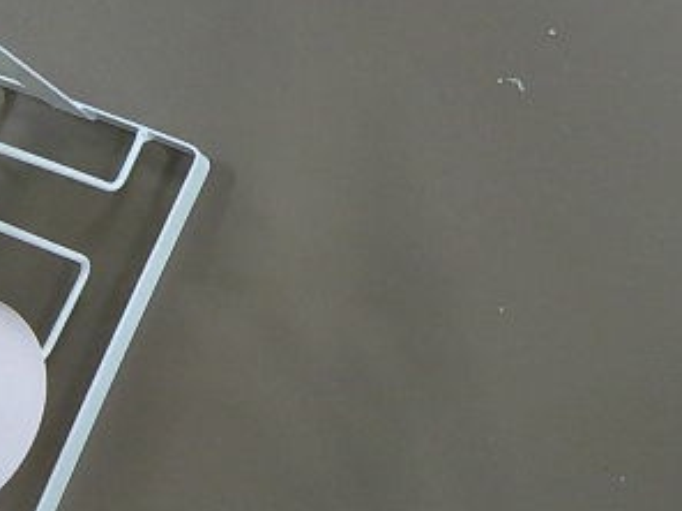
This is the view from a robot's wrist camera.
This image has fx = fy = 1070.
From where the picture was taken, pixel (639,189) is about 40.5 cm away.
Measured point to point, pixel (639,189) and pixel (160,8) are 21.5 cm apart.
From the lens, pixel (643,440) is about 38.7 cm away.
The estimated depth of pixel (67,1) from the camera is 46.9 cm.
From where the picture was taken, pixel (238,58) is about 44.9 cm away.
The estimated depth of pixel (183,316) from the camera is 43.1 cm.
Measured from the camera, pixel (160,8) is 46.0 cm away.
